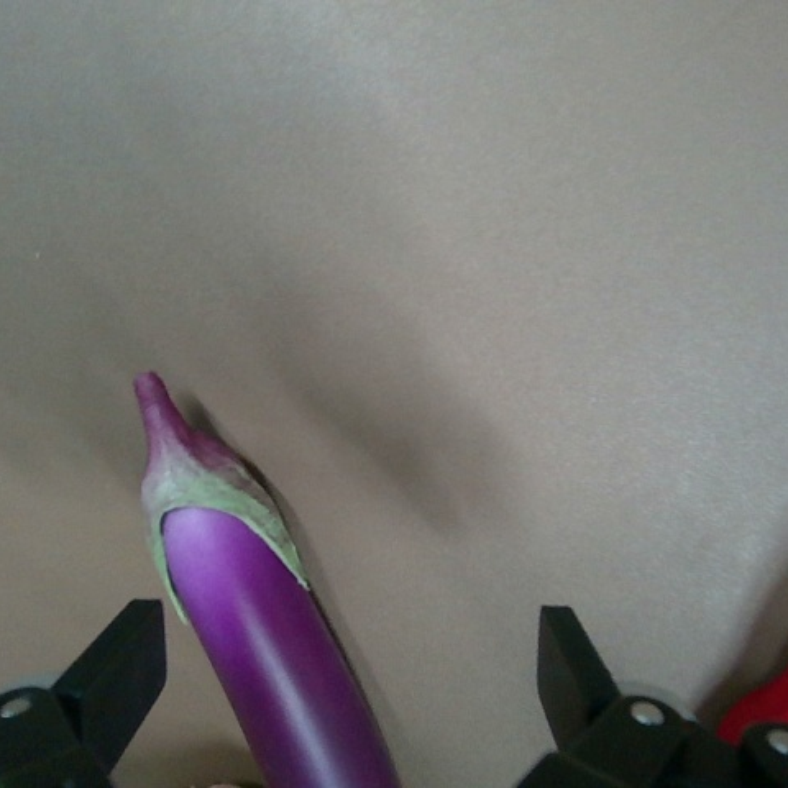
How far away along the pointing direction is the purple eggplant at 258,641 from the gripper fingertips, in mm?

10 millimeters.

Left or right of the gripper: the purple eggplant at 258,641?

Left.

